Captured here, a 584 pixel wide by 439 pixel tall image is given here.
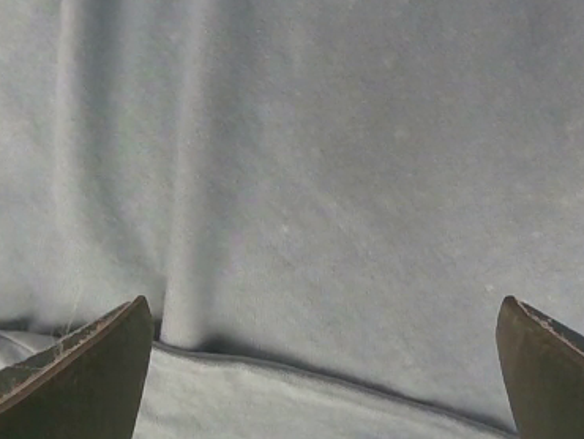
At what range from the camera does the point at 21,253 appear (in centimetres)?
25.5

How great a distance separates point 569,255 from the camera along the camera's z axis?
20.0 cm

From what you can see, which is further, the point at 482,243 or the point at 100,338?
the point at 482,243

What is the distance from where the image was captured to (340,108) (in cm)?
20.3

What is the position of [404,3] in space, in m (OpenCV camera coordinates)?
(0.034, -0.066, 0.187)

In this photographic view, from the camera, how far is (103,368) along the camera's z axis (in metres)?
0.12

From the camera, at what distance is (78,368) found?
10.9 centimetres

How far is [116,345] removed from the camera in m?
0.13

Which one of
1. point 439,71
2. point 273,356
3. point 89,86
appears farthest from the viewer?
point 273,356

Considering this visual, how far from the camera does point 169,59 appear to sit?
211 millimetres

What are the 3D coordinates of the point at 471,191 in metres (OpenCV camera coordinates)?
(0.059, -0.009, 0.201)

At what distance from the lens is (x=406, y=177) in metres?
0.20

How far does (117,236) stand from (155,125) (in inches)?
1.88

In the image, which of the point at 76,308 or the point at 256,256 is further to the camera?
the point at 76,308

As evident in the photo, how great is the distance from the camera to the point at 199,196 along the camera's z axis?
226 millimetres

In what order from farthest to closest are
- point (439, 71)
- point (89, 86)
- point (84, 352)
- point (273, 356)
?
1. point (273, 356)
2. point (89, 86)
3. point (439, 71)
4. point (84, 352)

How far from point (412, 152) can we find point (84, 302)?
14.6cm

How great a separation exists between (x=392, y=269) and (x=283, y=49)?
84 millimetres

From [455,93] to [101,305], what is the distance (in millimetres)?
160

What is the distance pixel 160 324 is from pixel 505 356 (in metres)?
0.15

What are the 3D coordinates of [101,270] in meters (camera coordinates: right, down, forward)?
(-0.075, 0.020, 0.248)

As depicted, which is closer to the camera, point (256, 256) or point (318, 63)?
point (318, 63)

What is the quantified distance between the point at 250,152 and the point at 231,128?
0.034ft
